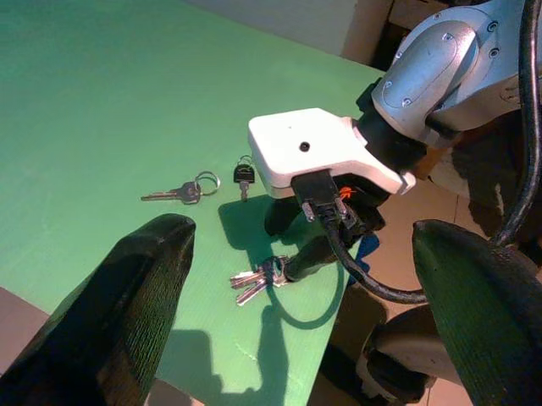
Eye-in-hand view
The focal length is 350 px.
**Distance of the spot at pixel column 224, row 269 from the lens? Answer in cm. Answer in a sentence.**
The spot at pixel column 224, row 269 sits about 27.9 cm away.

**What's the straight distance from the spot at pixel column 394, row 158 over to the spot at pixel column 224, row 269? Answer in cm. Answer in a sentence.**
It comes to 15.6 cm.

**Could you estimate how far the spot at pixel column 257, row 245 is from the camera? Answer in cm. Answer in a sentence.**
I'd say 29.6 cm.

**Estimate how far from the lens the spot at pixel column 133, row 26 is. Answer in cm. Tell me briefly.**
Around 47.7 cm.

